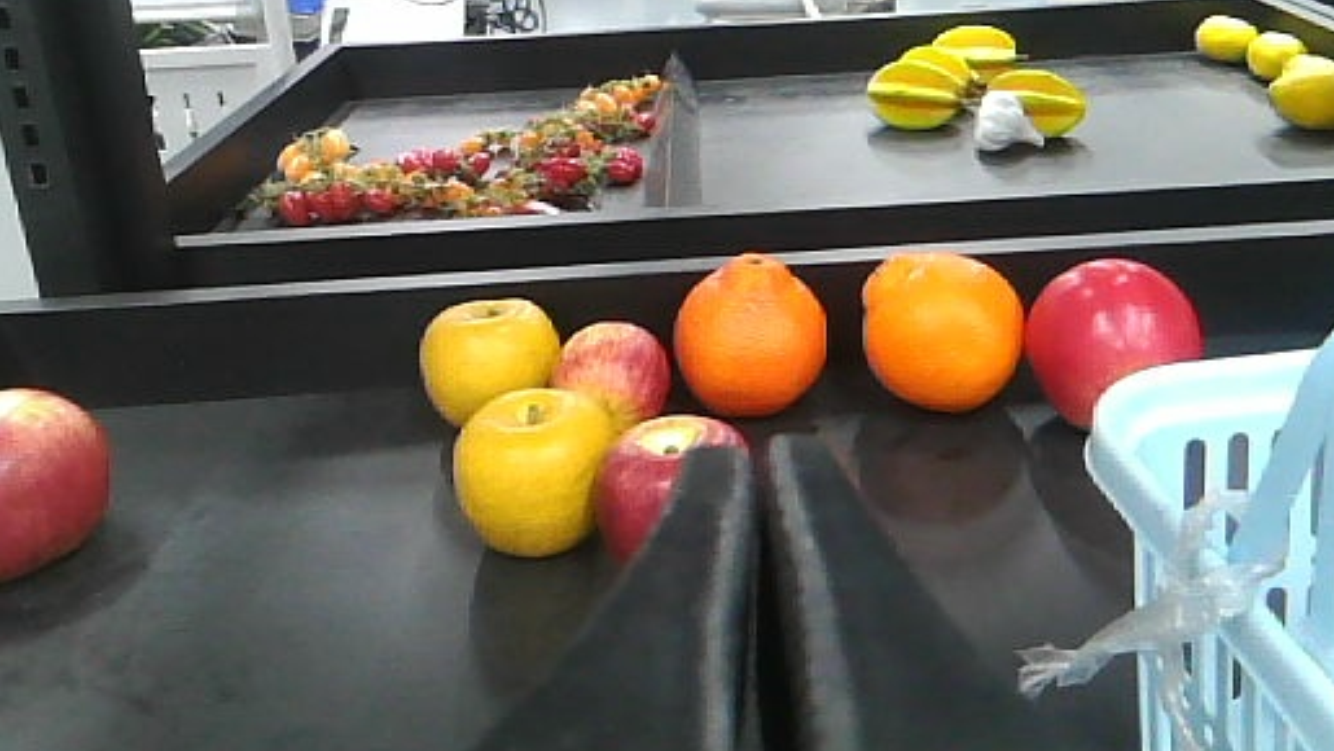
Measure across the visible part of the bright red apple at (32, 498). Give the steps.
Actual span ≈ 8.6 cm
Edges: (32, 389), (32, 571)
Span in the image = 571 - 389 = 182 px
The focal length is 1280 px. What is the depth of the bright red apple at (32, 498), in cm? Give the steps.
Depth = focal length × actual span / span in the image = 1280 × 8.6 / 182 = 60.5 cm
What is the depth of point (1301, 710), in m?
0.303
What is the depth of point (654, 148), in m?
1.244
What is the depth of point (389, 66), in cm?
154.9
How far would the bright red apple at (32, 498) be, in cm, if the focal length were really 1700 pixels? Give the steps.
Depth = focal length × actual span / span in the image = 1700 × 8.6 / 182 = 80.3 cm
